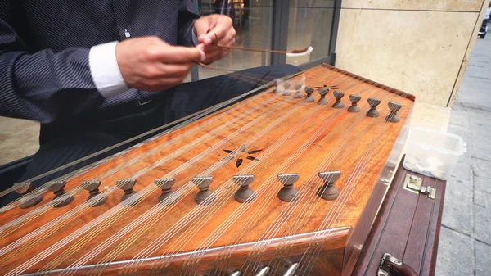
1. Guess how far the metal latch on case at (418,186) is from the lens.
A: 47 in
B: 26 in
B
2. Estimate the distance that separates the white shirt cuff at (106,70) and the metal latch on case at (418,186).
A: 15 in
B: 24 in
B
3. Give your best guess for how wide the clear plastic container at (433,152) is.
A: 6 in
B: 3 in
A
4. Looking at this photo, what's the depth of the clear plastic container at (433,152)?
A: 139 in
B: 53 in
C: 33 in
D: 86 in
C
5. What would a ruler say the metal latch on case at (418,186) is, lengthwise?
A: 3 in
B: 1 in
A
